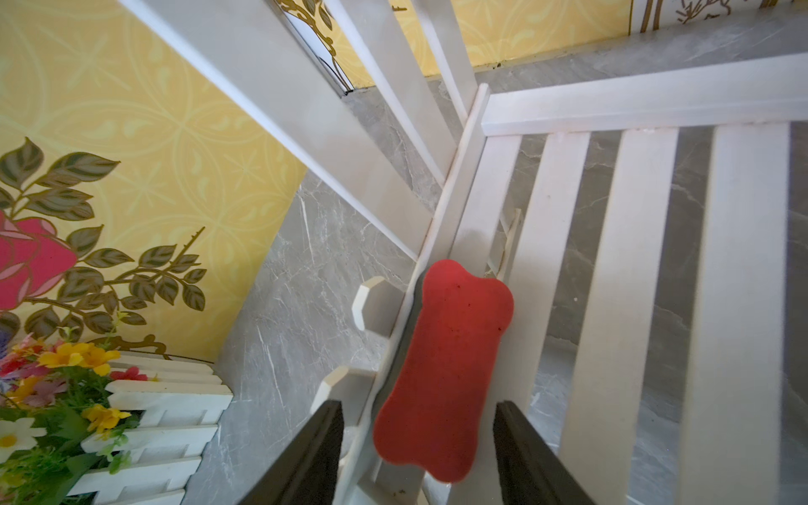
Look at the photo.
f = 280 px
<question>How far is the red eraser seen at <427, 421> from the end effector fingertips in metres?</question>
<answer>0.010</answer>
